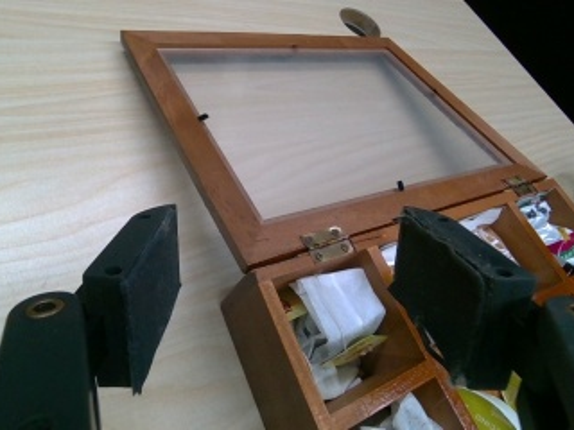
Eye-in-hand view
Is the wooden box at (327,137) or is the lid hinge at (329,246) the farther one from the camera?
the wooden box
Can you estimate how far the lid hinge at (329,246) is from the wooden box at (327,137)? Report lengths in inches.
5.5 inches
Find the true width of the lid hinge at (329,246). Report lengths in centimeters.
1.4 centimeters
